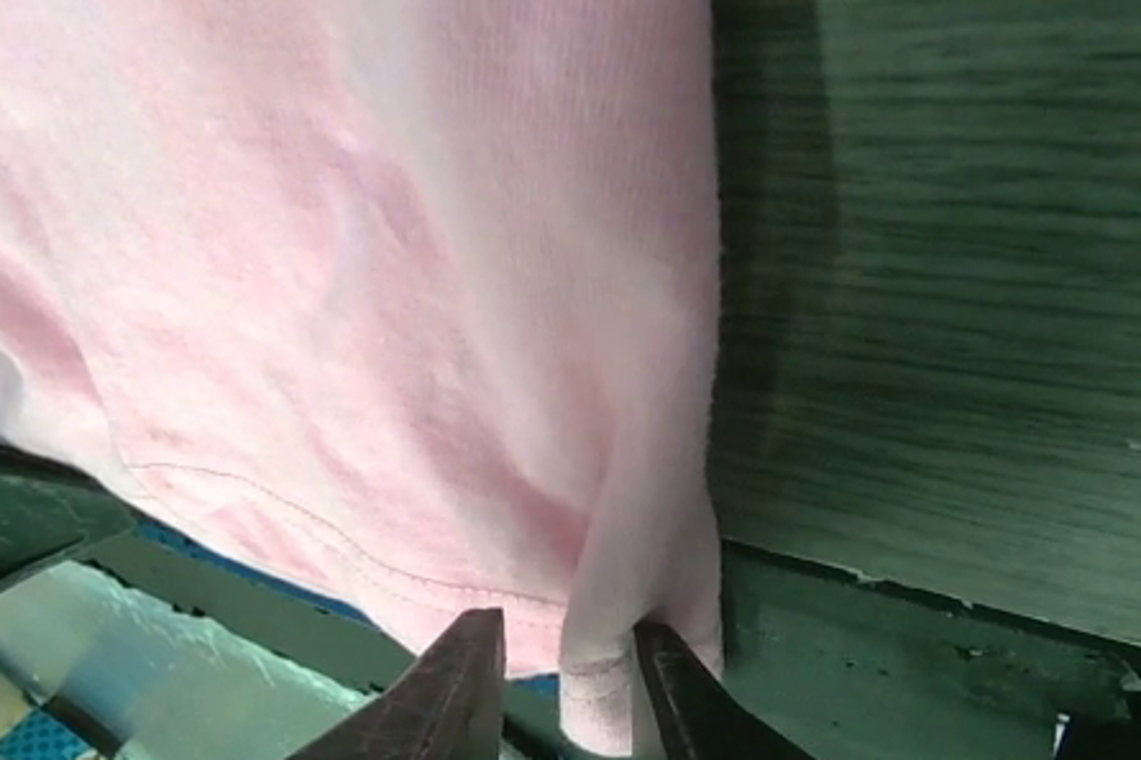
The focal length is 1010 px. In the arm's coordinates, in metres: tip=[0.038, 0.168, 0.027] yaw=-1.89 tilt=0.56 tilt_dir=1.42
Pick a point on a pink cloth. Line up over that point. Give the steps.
Pink cloth: pixel (308, 216)
Where the gripper would land: (563, 636)
Error right in the image ≈ -0.043 m
Error up in the image ≈ 0.052 m
Image right, in the arm's axes = (cos(yaw), sin(yaw)) = (cos(-1.89), sin(-1.89)) = (-0.314, -0.949)
Image up, in the arm's axes = (-sin(yaw), cos(yaw)) = (0.949, -0.314)
Move = error right * image right + error up * image up = -0.043 * (-0.314, -0.949) + 0.052 * (0.949, -0.314) = (0.063, 0.024) m
Target = tip + move = (0.038, 0.168) + (0.063, 0.024) = (0.101, 0.192) m
Length of the move = sqrt(0.063^2 + 0.024^2) = 0.067 m
Already lined up (within 0.02 m)? 0.067 >= 0.02, so no
